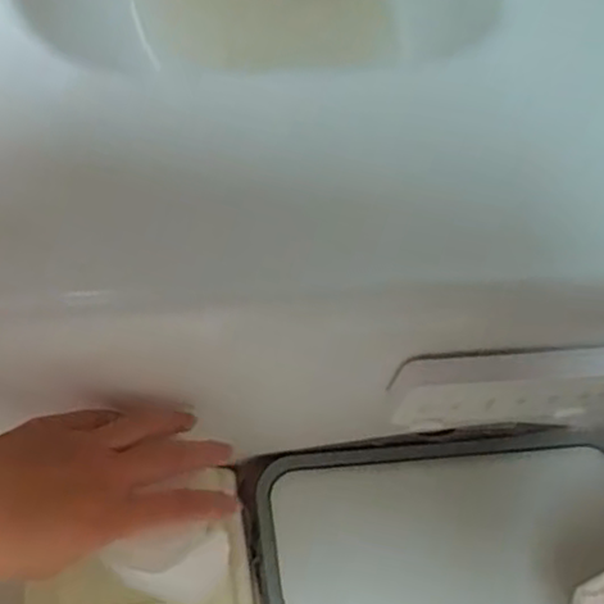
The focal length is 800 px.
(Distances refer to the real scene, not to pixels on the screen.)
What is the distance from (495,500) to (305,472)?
0.428 ft

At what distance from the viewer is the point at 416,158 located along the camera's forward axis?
0.539m

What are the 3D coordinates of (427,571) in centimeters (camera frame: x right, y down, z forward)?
(8.4, 18.0, 53.6)

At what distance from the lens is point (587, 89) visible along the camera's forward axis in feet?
1.725

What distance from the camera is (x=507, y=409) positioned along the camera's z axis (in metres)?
0.481

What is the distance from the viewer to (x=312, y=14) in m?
0.664

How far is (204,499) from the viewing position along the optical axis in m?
0.412

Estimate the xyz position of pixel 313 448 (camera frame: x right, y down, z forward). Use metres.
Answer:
(0.008, 0.101, 0.552)

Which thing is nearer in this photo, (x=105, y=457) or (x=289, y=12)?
(x=105, y=457)

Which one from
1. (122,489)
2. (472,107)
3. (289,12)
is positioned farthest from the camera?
(289,12)

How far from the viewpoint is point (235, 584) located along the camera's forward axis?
0.513 metres

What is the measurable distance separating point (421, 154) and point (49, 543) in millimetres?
334

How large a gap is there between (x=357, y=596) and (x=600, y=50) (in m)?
0.377

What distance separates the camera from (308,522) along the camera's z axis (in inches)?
21.25

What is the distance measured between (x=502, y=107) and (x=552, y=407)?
188mm

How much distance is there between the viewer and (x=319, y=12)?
662 millimetres

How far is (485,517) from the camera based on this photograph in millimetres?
552

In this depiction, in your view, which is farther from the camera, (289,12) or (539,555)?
(289,12)

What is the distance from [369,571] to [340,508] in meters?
0.045

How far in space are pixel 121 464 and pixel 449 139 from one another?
0.288 metres

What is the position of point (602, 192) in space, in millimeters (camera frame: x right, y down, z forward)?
(179, -64, 513)

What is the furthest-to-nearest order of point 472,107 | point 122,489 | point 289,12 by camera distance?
point 289,12, point 472,107, point 122,489
